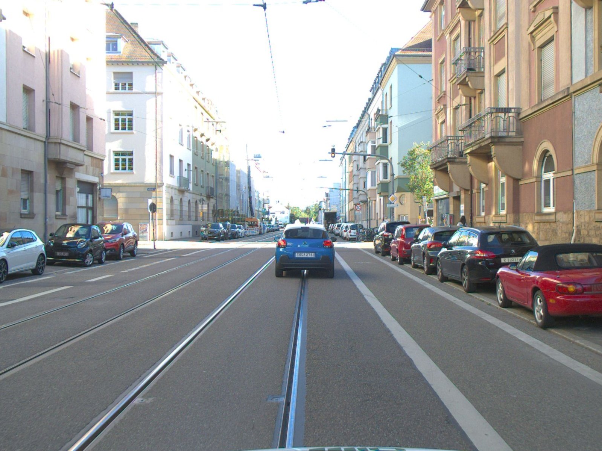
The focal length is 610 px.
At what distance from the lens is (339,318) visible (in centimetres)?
988

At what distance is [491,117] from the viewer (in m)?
21.2

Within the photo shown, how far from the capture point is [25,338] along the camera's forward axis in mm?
8420

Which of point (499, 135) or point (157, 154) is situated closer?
point (499, 135)

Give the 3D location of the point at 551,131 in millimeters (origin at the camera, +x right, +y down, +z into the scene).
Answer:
(7890, -2829, 18842)

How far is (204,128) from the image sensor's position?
71.9 m

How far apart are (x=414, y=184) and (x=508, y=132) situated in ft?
85.1

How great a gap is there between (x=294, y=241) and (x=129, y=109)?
39717 millimetres

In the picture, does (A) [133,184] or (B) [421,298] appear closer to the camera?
(B) [421,298]

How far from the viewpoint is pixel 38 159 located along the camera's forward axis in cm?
2826

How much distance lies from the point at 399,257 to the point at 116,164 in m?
35.1

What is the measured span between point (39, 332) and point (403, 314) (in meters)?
5.74

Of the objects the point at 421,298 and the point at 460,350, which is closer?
the point at 460,350

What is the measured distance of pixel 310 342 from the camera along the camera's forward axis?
776cm

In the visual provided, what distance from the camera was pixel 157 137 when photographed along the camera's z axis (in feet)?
171

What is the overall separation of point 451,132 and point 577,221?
48.7 ft

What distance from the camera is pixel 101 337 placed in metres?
8.43

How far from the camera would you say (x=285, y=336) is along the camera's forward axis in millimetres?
8308

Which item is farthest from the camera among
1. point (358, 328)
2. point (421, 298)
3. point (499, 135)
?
point (499, 135)

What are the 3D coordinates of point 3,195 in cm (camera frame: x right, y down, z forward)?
(-1201, -116, 2505)

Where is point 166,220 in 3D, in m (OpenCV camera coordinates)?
(-11.56, -0.38, 52.58)

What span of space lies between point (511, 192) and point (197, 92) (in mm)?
57454

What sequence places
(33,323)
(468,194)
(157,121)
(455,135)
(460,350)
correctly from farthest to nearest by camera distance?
(157,121), (455,135), (468,194), (33,323), (460,350)
